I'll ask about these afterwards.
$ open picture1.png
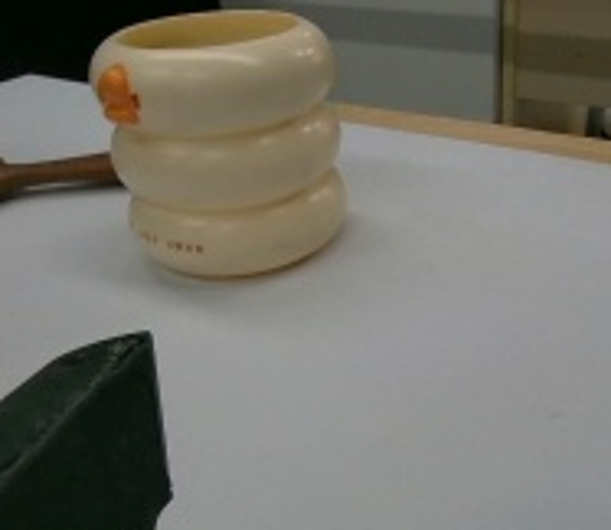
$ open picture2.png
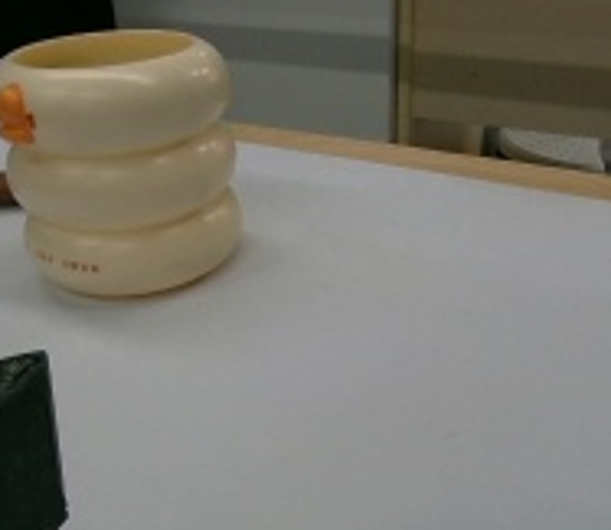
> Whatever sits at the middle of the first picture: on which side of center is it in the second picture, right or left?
left
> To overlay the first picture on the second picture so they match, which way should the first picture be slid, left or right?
left
